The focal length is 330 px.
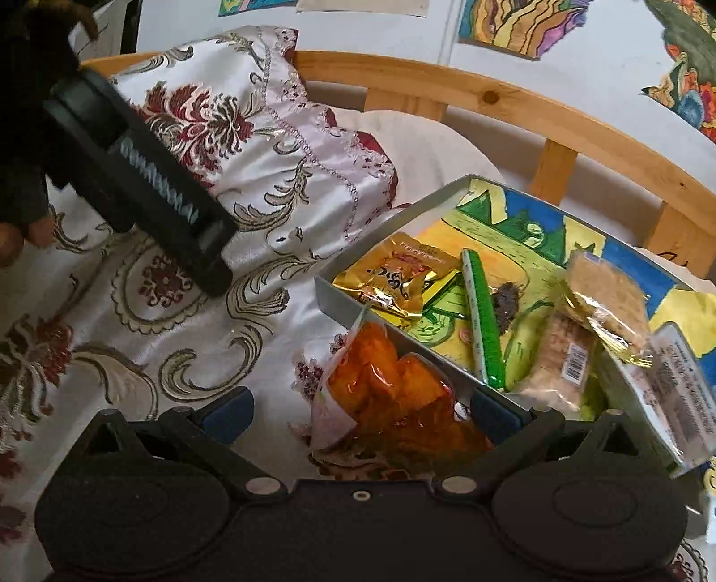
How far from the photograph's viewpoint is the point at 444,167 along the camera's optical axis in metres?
0.37

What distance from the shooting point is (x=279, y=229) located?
0.840 ft

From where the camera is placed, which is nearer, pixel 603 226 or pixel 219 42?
pixel 219 42

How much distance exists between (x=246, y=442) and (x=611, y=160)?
46.7 cm

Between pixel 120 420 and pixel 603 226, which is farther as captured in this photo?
pixel 603 226

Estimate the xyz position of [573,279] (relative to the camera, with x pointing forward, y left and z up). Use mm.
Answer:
(195, -144, 20)

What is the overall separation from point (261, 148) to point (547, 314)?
32.2 centimetres

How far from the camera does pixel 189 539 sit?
3.7 centimetres

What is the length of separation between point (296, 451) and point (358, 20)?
602 millimetres

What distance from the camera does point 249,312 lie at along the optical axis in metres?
0.22

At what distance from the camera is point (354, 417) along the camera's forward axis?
0.488 feet

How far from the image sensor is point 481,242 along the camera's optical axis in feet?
1.02

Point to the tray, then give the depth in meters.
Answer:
[339,309], 0.225 meters

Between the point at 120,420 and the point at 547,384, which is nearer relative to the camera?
the point at 120,420

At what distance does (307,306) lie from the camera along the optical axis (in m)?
0.24

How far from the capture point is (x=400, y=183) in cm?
36.5

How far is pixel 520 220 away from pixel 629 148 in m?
0.19

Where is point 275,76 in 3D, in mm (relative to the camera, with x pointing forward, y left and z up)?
(356, 114, 308)
